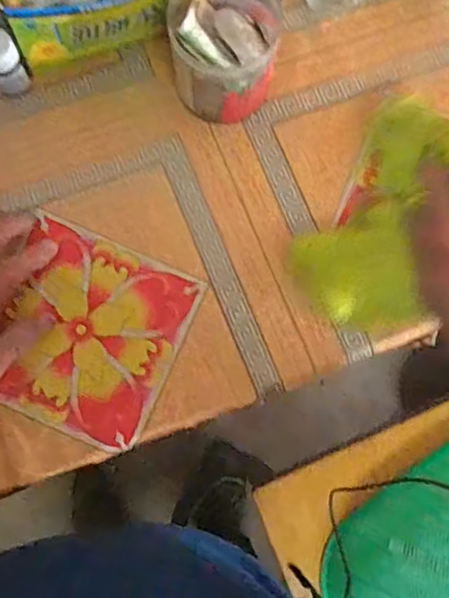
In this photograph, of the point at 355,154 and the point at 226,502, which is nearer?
the point at 355,154

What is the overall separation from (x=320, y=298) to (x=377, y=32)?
0.825 feet

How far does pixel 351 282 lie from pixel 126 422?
213 mm

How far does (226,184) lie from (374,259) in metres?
0.139

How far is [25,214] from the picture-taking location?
48.9 centimetres

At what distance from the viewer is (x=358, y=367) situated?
1.545m

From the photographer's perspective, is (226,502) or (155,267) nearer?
(155,267)

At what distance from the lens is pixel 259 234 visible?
50.1cm

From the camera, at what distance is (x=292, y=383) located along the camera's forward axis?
480 millimetres

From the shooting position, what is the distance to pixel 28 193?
497 mm

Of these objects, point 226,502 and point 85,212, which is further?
point 226,502

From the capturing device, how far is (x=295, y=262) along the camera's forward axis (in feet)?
1.639

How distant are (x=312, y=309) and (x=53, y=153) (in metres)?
0.257

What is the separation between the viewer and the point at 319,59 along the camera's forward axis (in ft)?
1.728

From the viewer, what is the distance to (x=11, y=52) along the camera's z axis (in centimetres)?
46.8

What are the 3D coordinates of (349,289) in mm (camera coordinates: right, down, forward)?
(103, -8, 490)

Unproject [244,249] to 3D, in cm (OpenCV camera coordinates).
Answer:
(1.6, -4.1, 49.8)

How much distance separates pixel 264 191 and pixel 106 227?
0.137 meters

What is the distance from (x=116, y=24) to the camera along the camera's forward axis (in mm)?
469

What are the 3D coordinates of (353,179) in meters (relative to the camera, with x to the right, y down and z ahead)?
(0.111, -0.103, 0.508)

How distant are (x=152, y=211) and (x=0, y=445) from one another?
0.724ft
